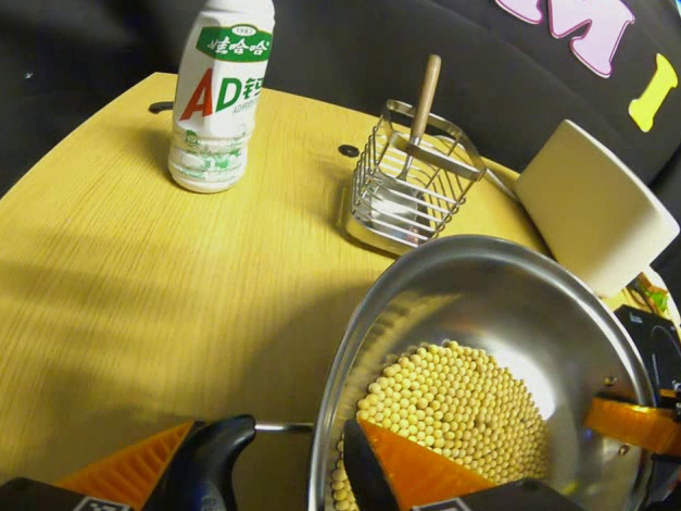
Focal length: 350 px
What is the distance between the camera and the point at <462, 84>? 57cm
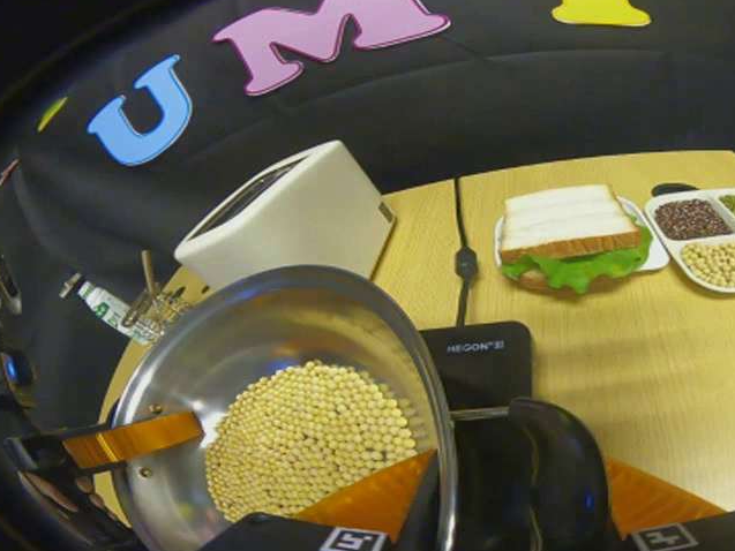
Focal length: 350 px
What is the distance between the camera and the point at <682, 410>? 11cm
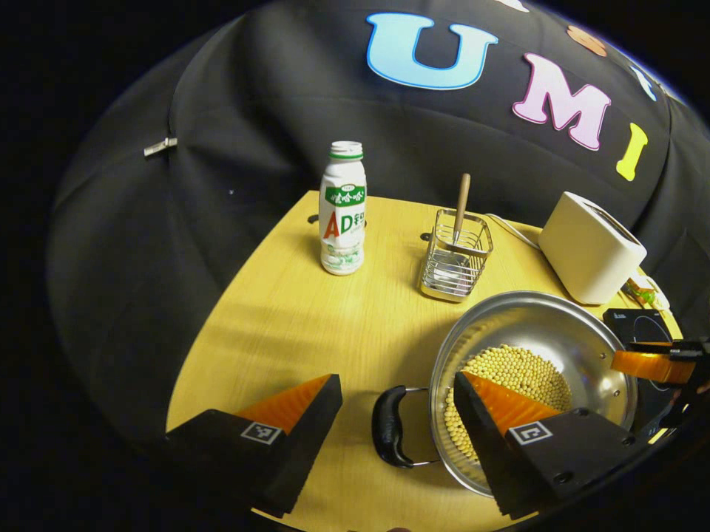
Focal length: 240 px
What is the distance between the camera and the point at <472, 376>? 12cm
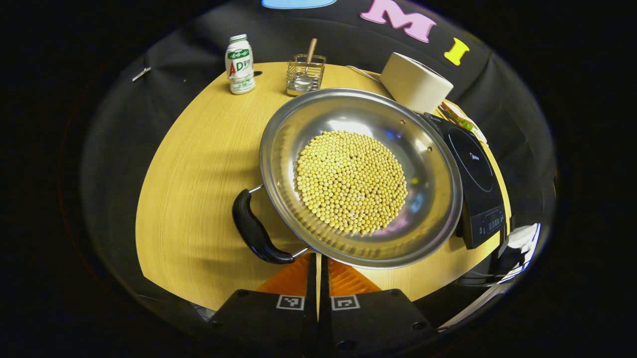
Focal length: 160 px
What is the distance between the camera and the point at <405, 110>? 22cm
